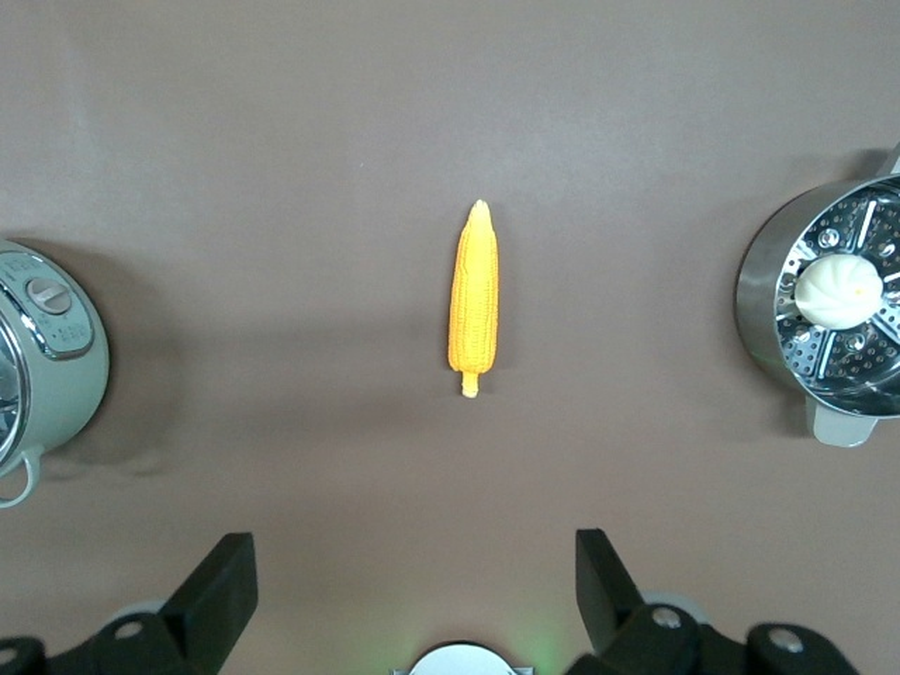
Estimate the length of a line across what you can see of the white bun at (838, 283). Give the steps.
Actual size: about 7.8 cm
Edges: (838, 253), (838, 329)
Size in pixels = 329 - 253 = 76 px
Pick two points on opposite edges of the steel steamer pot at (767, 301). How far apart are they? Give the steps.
Actual size: about 25.5 cm
Edges: (817, 187), (817, 438)
Size in pixels = 438 - 187 = 251 px
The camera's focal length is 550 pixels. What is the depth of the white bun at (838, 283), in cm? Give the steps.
Distance from the camera = focal length * actual size / size in pixels = 550 * 7.8 / 76 = 56.4 cm
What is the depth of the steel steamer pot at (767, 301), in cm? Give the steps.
Distance from the camera = focal length * actual size / size in pixels = 550 * 25.5 / 251 = 55.9 cm
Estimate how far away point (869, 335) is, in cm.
57.1
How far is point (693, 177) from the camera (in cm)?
55.6
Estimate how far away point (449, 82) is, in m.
0.544
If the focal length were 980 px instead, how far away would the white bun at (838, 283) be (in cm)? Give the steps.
Distance from the camera = focal length * actual size / size in pixels = 980 * 7.8 / 76 = 100.6 cm
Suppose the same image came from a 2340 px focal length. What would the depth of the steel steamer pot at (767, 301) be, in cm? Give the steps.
Distance from the camera = focal length * actual size / size in pixels = 2340 * 25.5 / 251 = 237.7 cm
